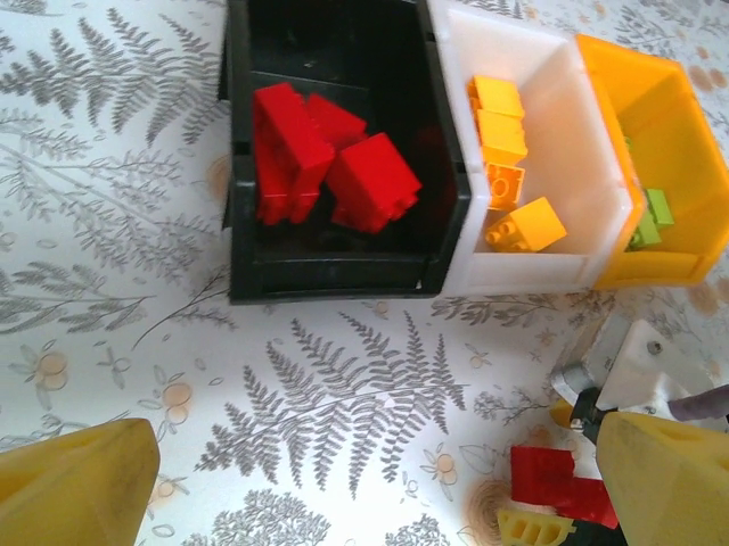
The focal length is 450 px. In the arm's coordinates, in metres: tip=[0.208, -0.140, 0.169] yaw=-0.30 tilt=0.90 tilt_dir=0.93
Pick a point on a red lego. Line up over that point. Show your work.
Red lego: pixel (558, 478)
Going straight down, the gripper lands at: (260, 445)
Offset right in the image: about 0.170 m
Offset up in the image: about -0.020 m
Image right, in the arm's axes = (cos(yaw), sin(yaw)) = (cos(-0.30), sin(-0.30)) = (0.955, -0.296)
Image up, in the arm's axes = (-sin(yaw), cos(yaw)) = (0.296, 0.955)
Move = offset right * image right + offset up * image up = 0.170 * (0.955, -0.296) + (-0.020) * (0.296, 0.955) = (0.156, -0.069) m
Target = tip + move = (0.208, -0.140) + (0.156, -0.069) = (0.364, -0.209) m
Length of the move = sqrt(0.156^2 + (-0.069)^2) = 0.171 m
Lined up already (within 0.02 m)? 0.171 >= 0.02, so no
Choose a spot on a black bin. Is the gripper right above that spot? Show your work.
Black bin: pixel (342, 279)
Going straight down, the gripper lands at: (260, 445)
Offset right in the image: about 0.030 m
Offset up in the image: about 0.082 m
Image right, in the arm's axes = (cos(yaw), sin(yaw)) = (cos(-0.30), sin(-0.30)) = (0.955, -0.296)
Image up, in the arm's axes = (-sin(yaw), cos(yaw)) = (0.296, 0.955)
Move = offset right * image right + offset up * image up = 0.030 * (0.955, -0.296) + 0.082 * (0.296, 0.955) = (0.053, 0.069) m
Target = tip + move = (0.208, -0.140) + (0.053, 0.069) = (0.261, -0.071) m
Length of the move = sqrt(0.053^2 + 0.069^2) = 0.087 m
Lined up (within 0.02 m)? 0.087 >= 0.02, so no
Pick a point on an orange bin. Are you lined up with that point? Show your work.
Orange bin: pixel (684, 137)
Going straight down, the gripper lands at: (260, 445)
Offset right in the image: about 0.306 m
Offset up in the image: about 0.229 m
Image right, in the arm's axes = (cos(yaw), sin(yaw)) = (cos(-0.30), sin(-0.30)) = (0.955, -0.296)
Image up, in the arm's axes = (-sin(yaw), cos(yaw)) = (0.296, 0.955)
Move = offset right * image right + offset up * image up = 0.306 * (0.955, -0.296) + 0.229 * (0.296, 0.955) = (0.360, 0.128) m
Target = tip + move = (0.208, -0.140) + (0.360, 0.128) = (0.568, -0.012) m
Length of the move = sqrt(0.360^2 + 0.128^2) = 0.382 m
Lined up (within 0.02 m)? 0.382 >= 0.02, so no
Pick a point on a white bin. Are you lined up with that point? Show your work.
White bin: pixel (535, 267)
Going straight down, the gripper lands at: (260, 445)
Offset right in the image: about 0.157 m
Offset up in the image: about 0.104 m
Image right, in the arm's axes = (cos(yaw), sin(yaw)) = (cos(-0.30), sin(-0.30)) = (0.955, -0.296)
Image up, in the arm's axes = (-sin(yaw), cos(yaw)) = (0.296, 0.955)
Move = offset right * image right + offset up * image up = 0.157 * (0.955, -0.296) + 0.104 * (0.296, 0.955) = (0.181, 0.053) m
Target = tip + move = (0.208, -0.140) + (0.181, 0.053) = (0.389, -0.087) m
Length of the move = sqrt(0.181^2 + 0.053^2) = 0.189 m
Lined up (within 0.02 m)? 0.189 >= 0.02, so no
